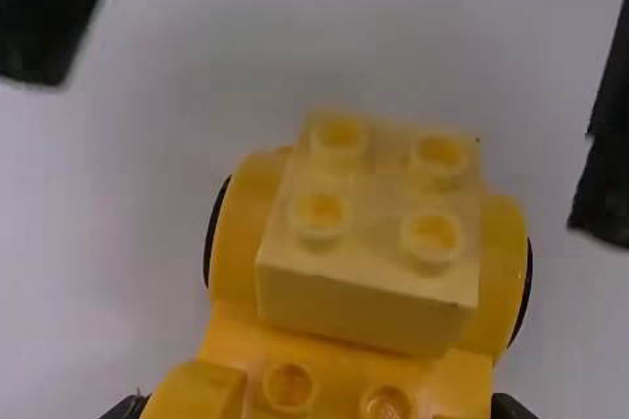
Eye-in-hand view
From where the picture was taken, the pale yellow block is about 3 inches away.
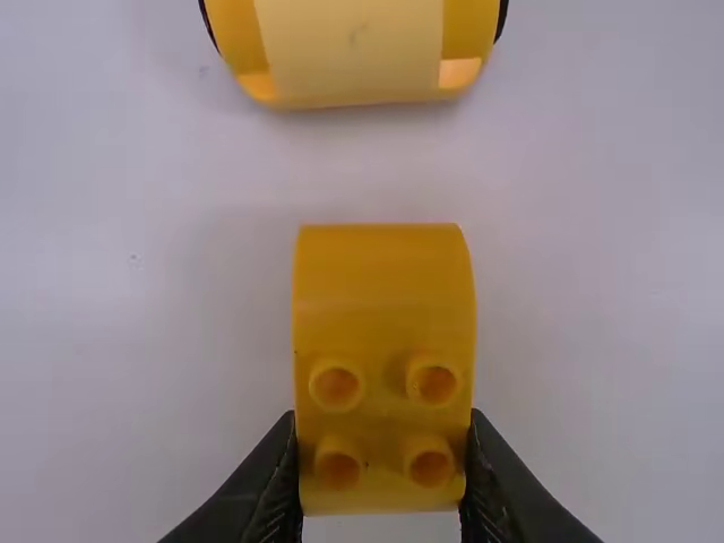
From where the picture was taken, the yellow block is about 3 inches away.
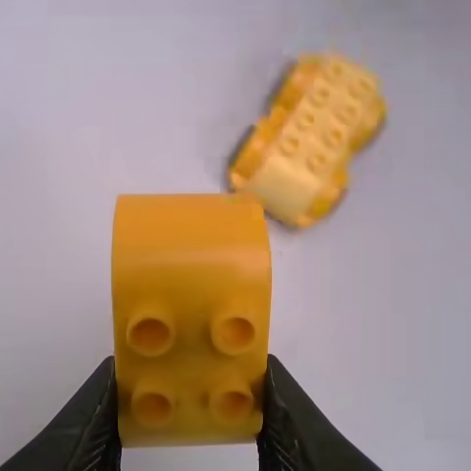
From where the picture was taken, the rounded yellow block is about 3 inches away.
